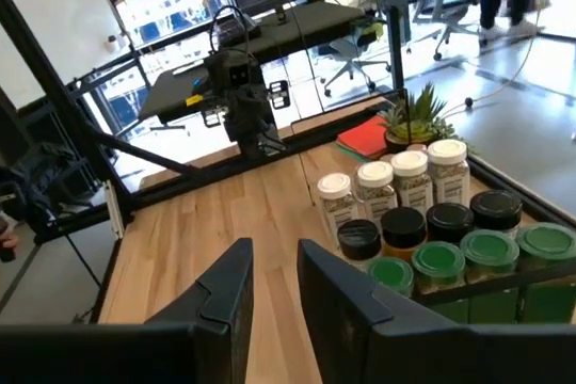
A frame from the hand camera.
Nudging the green lid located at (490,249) so it sits further from the image's vertical centre line means moving it which way, right or left?
right
Sweeping your eyes right to left across the picture, which one do you see second, the green-lid jar located at (437,259) or the green-lidded spice jar located at (547,240)?
the green-lid jar
For a viewer looking at a mirror reflection of this photo, which item sits on the right-hand side, the green-lidded spice jar located at (547,240) or the green-lid jar located at (437,259)?
the green-lid jar
If this image were displayed normally, would the green lid show up on the right or left half?
right
